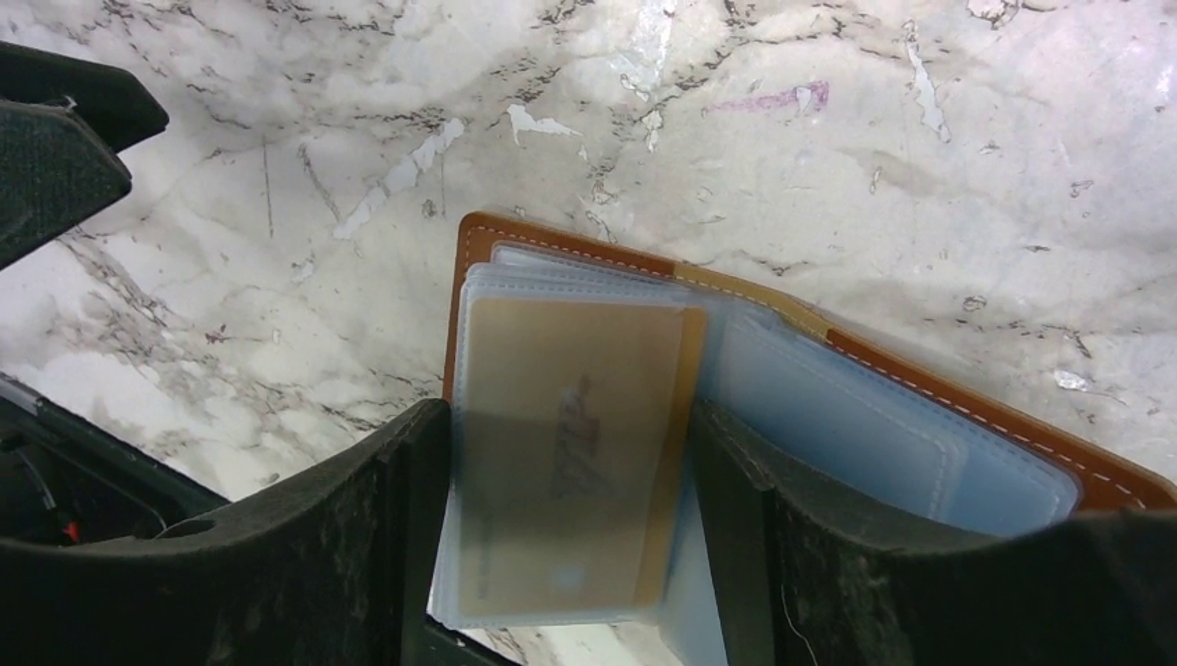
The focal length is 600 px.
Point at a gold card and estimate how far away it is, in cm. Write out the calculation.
Location: (578, 375)
Opposite edges: (461, 456), (681, 467)
Span in the image = √((681 - 461)² + (467 - 456)²) = 220 px
Actual span ≈ 5.3 cm
Depth = focal length × actual span / span in the image = 600 × 5.3 / 220 = 14.5 cm
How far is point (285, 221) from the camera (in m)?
0.19
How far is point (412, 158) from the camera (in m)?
0.17
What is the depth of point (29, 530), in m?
0.28
